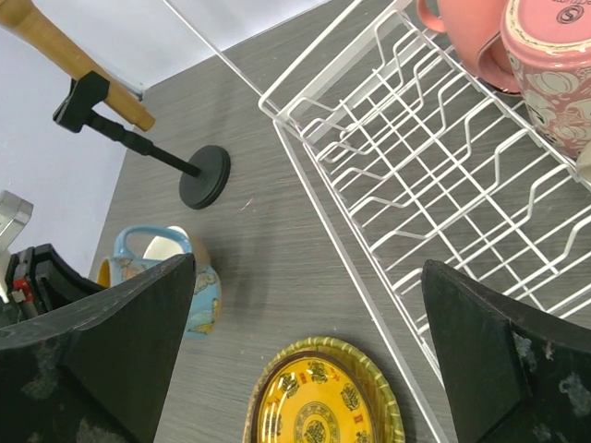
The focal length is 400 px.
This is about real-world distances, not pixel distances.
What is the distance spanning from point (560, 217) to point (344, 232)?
21.3cm

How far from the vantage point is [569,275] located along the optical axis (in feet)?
0.960

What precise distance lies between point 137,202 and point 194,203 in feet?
0.688

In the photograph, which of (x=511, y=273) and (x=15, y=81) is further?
(x=15, y=81)

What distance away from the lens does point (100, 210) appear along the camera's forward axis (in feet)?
2.885

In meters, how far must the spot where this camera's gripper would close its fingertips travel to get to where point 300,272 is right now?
0.327

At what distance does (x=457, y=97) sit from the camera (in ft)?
1.287

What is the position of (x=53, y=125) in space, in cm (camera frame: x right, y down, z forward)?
(-49.8, -19.9, 83.9)

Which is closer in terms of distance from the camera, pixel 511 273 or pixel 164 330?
pixel 164 330

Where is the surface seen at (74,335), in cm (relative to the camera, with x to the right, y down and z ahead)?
(-4.3, 2.2, 7.9)

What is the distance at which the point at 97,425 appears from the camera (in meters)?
0.087

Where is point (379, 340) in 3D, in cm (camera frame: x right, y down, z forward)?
(8.2, 11.5, 38.4)

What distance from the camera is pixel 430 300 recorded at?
138 millimetres

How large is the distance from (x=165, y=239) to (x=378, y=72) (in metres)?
0.303

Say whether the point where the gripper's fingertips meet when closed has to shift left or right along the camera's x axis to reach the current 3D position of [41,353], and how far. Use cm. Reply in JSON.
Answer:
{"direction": "left", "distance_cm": 4.7}

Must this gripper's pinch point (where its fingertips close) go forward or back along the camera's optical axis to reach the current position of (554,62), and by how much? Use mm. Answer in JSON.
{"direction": "forward", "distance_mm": 55}

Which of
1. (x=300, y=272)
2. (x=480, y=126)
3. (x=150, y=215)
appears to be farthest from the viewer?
(x=150, y=215)

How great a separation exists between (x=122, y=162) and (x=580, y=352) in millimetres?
941

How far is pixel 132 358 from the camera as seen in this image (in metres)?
0.103

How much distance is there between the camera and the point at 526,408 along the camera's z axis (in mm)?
75

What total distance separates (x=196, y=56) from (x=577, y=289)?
2.597 feet

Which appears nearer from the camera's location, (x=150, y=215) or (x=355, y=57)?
(x=355, y=57)

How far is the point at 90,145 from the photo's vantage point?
895 mm

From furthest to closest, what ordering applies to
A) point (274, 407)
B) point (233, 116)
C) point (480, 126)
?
point (233, 116) → point (274, 407) → point (480, 126)

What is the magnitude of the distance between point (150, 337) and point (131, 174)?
0.793 m

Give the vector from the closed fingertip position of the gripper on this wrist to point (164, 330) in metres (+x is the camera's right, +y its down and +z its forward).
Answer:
(-0.044, 0.016, -0.025)

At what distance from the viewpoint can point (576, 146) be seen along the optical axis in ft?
0.877
